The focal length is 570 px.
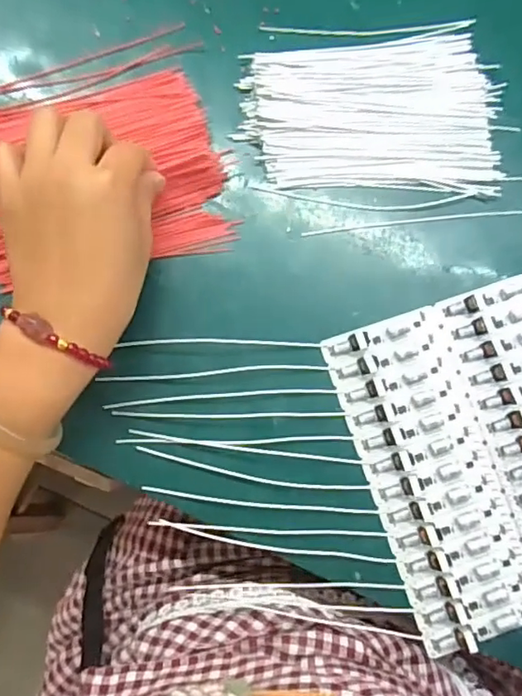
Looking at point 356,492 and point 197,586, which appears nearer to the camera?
point 356,492

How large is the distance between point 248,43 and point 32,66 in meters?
0.142

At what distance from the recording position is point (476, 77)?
368 millimetres

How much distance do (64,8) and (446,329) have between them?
324 mm

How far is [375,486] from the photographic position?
1.126ft

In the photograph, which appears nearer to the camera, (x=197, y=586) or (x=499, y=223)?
(x=499, y=223)

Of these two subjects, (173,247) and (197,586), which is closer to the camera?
(173,247)

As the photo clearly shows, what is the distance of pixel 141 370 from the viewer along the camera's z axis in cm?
35.2

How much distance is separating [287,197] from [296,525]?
204 mm

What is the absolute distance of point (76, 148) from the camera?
0.295 m

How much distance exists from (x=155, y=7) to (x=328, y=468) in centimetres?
32.1

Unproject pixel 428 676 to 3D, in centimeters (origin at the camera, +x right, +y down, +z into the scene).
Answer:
(10.8, 21.0, 36.8)

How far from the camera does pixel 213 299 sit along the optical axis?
36.1 centimetres

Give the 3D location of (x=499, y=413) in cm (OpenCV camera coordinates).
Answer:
(14.5, 4.0, 34.7)

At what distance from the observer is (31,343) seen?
0.938ft

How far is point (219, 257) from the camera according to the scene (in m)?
0.363

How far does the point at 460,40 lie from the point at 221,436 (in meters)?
0.299

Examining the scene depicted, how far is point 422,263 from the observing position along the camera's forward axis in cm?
36.3

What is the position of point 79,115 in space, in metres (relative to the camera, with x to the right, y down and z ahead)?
(-0.096, -0.123, 0.302)

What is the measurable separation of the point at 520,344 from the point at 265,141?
204mm

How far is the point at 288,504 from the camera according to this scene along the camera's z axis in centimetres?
34.7
